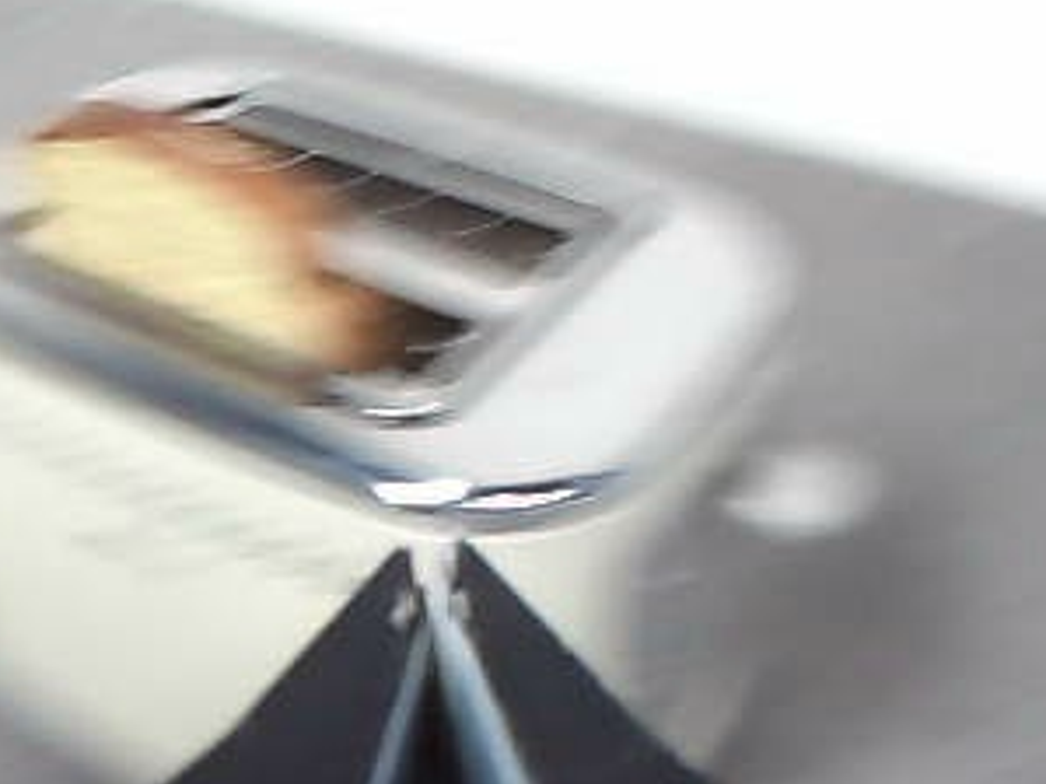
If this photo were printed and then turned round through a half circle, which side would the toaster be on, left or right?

right

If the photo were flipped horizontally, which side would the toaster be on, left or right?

right

